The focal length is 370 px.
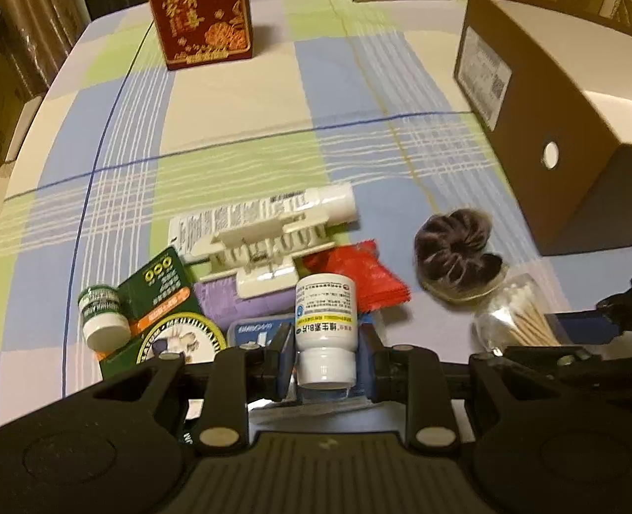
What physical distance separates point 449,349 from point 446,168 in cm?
16.1

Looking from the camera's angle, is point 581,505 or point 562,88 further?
point 562,88

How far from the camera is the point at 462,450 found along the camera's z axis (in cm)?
5.7

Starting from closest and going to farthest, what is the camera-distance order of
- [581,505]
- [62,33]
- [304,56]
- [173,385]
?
1. [581,505]
2. [173,385]
3. [304,56]
4. [62,33]

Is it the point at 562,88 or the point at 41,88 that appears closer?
the point at 562,88

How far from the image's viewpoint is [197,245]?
0.233 m

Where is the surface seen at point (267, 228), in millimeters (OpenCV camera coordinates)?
(-27, -16, 206)

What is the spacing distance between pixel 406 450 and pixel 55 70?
68.57 inches

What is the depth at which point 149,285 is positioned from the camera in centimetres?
23.6

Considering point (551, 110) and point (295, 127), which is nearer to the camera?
point (551, 110)

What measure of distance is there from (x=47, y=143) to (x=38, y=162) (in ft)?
0.100

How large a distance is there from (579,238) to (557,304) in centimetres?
5.3

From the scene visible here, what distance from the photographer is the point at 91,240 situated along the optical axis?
27.4 cm

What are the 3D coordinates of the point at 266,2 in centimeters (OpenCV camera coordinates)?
(-8.4, -40.5, 48.9)

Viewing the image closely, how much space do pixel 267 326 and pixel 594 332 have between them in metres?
0.181

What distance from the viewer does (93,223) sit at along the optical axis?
0.283m

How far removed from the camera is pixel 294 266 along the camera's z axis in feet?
0.705

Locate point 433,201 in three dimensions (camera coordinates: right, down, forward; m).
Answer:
(0.093, -0.044, 0.282)

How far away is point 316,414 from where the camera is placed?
199 millimetres

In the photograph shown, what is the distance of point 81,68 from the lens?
423mm

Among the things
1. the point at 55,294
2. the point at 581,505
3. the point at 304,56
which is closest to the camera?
the point at 581,505

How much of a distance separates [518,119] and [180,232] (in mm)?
285

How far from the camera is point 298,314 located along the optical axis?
15.8cm
